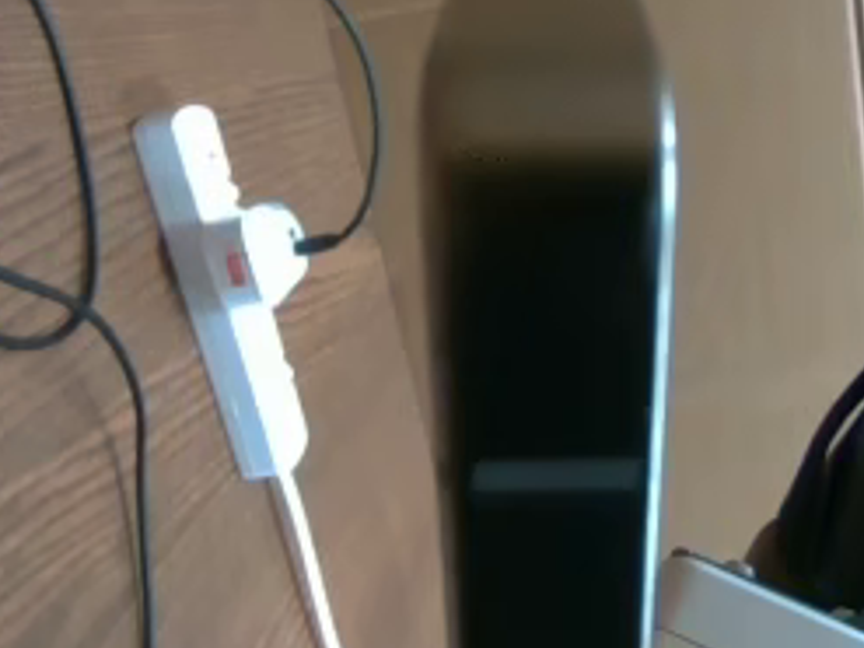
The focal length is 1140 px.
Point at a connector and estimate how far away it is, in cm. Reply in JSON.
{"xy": [232, 246], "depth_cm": 58.9}
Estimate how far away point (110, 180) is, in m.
0.56
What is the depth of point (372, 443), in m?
0.91
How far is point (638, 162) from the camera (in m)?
0.05
